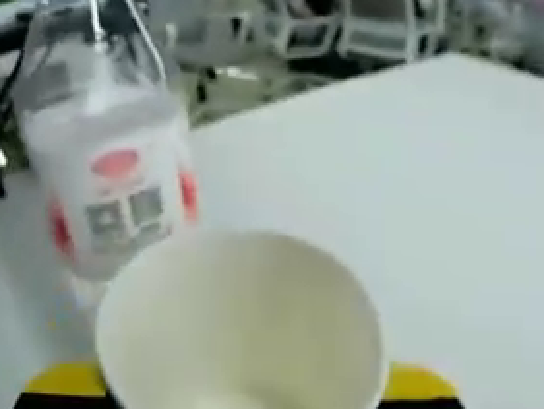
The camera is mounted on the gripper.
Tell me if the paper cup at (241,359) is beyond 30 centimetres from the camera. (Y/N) N.
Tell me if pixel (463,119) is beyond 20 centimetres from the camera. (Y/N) Y.
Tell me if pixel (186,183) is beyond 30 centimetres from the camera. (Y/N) N.
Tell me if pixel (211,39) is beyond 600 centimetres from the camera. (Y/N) N.
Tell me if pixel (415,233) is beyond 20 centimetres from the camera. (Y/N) Y.
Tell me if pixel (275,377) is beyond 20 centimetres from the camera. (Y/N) N.
